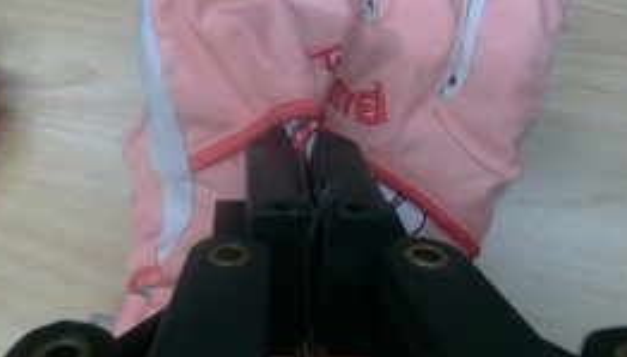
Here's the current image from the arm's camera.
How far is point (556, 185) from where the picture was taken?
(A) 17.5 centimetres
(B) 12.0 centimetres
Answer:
A
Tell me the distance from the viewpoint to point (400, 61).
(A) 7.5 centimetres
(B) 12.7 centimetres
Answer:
B
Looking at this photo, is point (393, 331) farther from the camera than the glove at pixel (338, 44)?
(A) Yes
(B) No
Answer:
B
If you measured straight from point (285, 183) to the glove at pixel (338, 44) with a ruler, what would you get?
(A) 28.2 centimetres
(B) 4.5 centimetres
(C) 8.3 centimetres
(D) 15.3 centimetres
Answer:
B
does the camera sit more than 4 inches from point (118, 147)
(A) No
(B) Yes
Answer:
B
